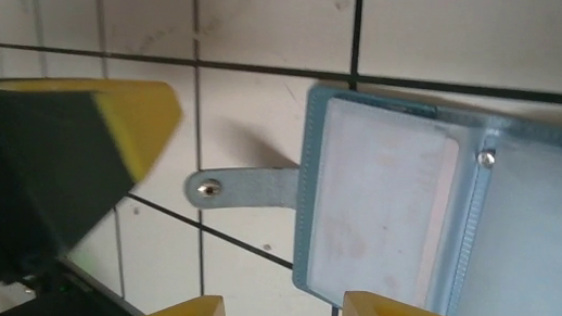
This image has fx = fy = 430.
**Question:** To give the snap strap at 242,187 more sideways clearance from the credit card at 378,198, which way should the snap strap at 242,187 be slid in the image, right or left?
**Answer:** Left

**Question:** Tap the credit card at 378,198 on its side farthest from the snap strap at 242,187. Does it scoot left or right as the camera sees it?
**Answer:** Left

